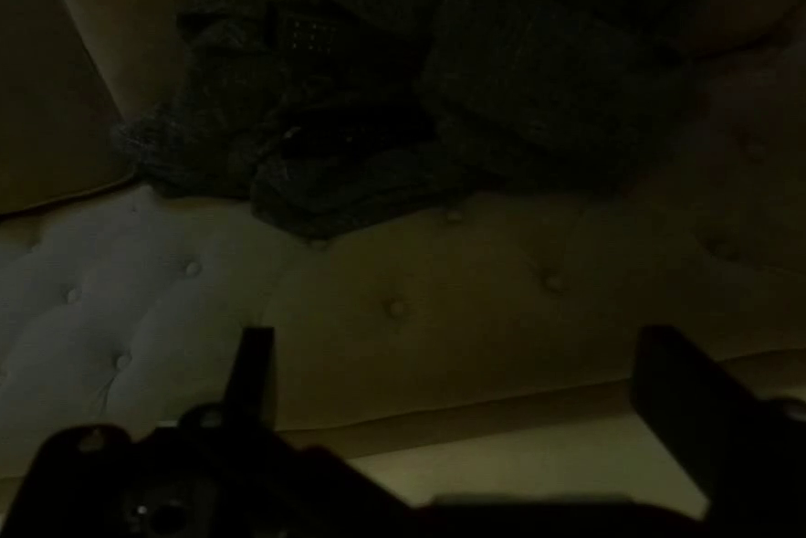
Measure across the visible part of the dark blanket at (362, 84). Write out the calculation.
Actual size ≈ 48.3 cm
Edges: (183, 84), (686, 84)
Size in the image = 686 − 183 = 503 px
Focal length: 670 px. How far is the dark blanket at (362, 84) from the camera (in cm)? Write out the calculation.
Distance from the camera = focal length × actual size / size in the image = 670 × 48.3 / 503 = 64.3 cm
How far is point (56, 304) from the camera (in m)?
0.834
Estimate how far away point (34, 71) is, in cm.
79.9
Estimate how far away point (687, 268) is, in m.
0.649
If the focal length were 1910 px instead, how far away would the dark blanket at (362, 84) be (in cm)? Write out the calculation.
Distance from the camera = focal length × actual size / size in the image = 1910 × 48.3 / 503 = 183.4 cm
